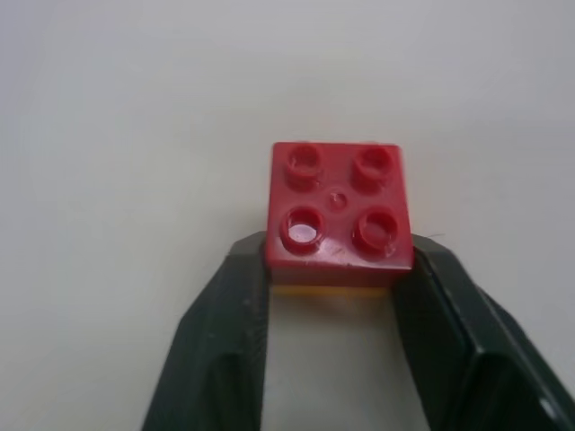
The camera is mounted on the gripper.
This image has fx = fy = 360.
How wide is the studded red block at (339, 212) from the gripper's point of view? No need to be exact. 0.03 metres.
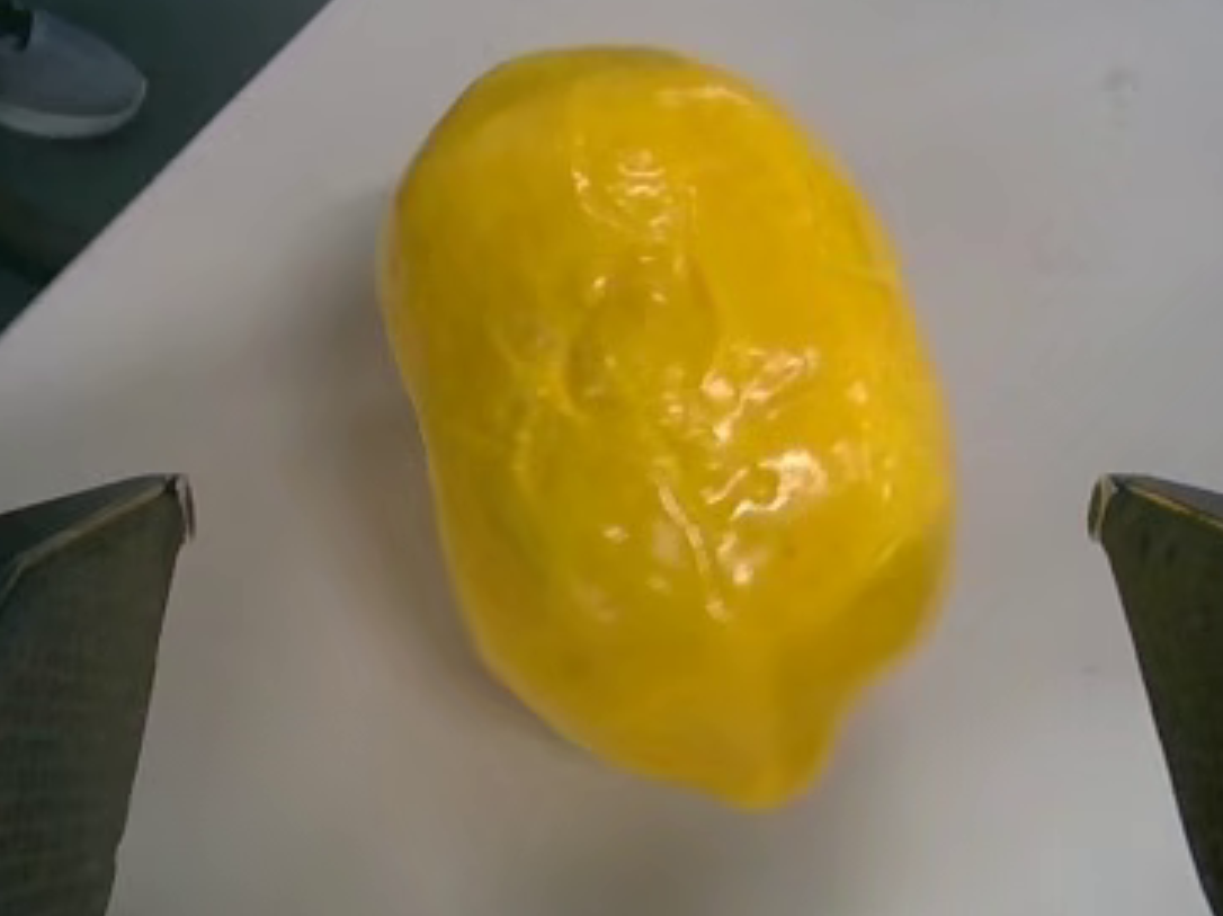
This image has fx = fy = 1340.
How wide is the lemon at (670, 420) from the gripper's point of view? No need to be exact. 0.05 metres.
